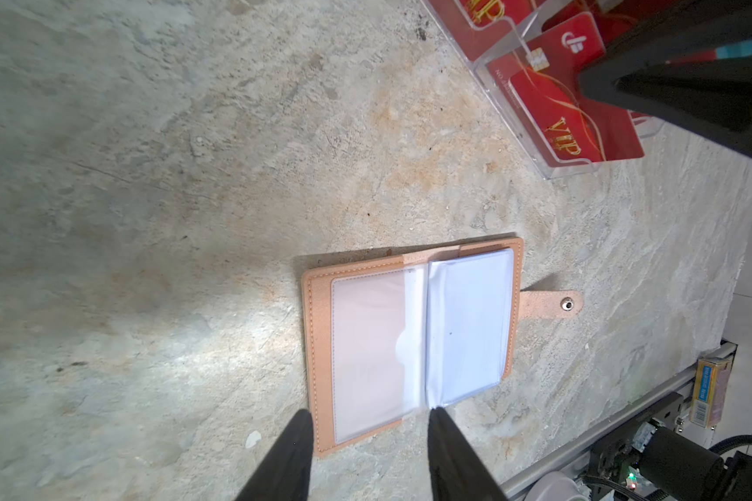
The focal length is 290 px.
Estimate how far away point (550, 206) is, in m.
0.23
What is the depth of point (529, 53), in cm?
15.2
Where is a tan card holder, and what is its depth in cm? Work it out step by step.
Pixel: (412, 319)
Edge pixels: (427, 250), (453, 402)
Size in the image = √((453 − 427)² + (402 − 250)²) = 154 px
True size ≈ 10.2 cm
Distance from the camera = focal length × true size / size in the image = 290 × 10.2 / 154 = 19.2 cm
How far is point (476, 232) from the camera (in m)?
0.20
